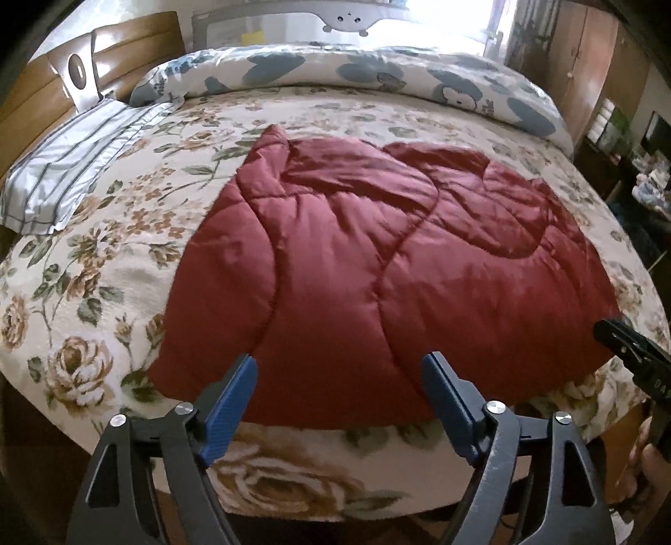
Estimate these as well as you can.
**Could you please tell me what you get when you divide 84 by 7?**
Dividing 84 by 7 gives 12.

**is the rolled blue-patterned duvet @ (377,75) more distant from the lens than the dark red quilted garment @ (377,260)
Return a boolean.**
true

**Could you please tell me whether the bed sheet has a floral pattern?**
Yes, it does.

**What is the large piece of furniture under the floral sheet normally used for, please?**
Sleeping or resting

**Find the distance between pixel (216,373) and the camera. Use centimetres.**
16 cm

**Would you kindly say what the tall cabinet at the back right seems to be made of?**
It seems to be made of brown wood.

